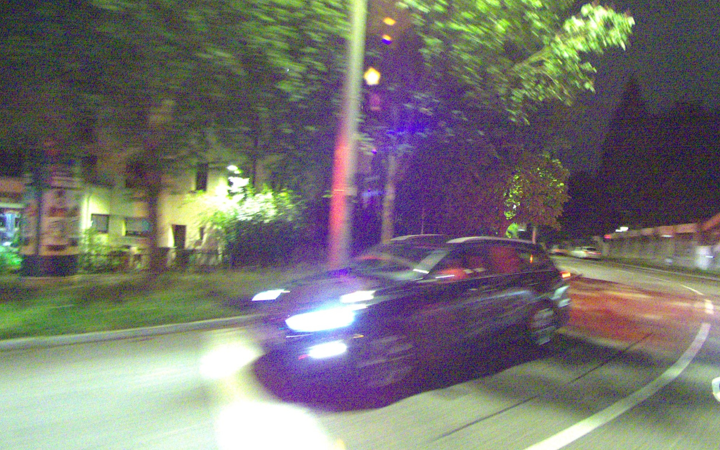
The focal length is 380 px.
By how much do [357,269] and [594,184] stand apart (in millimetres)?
70878

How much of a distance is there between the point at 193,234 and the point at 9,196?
8057mm

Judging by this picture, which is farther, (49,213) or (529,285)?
(49,213)

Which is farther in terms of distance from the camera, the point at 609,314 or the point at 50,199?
the point at 50,199

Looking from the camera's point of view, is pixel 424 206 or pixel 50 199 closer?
pixel 50 199

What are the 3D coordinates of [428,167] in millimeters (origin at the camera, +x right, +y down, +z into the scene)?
(2447, -1945, 13495)

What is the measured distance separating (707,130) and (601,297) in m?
31.6

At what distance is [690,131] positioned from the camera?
31.8 meters

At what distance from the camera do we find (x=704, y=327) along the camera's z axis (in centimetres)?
650

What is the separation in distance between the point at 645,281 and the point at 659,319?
8.89 metres

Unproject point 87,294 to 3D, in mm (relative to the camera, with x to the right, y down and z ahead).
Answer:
(-4314, 1051, 6038)

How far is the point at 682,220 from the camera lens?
1207 inches

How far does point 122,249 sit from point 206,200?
141 inches

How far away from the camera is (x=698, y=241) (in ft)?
94.0

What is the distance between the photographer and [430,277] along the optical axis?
394 cm

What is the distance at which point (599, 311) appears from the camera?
24.4ft

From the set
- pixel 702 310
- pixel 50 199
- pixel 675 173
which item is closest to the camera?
pixel 702 310

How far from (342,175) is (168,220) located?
1229cm

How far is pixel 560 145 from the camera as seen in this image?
19.2m

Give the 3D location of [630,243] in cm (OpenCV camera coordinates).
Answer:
(2922, 190, 4076)

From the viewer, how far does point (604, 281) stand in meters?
13.3

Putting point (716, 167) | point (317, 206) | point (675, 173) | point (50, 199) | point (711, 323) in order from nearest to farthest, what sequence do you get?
point (711, 323), point (50, 199), point (317, 206), point (716, 167), point (675, 173)

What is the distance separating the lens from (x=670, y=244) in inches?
1254
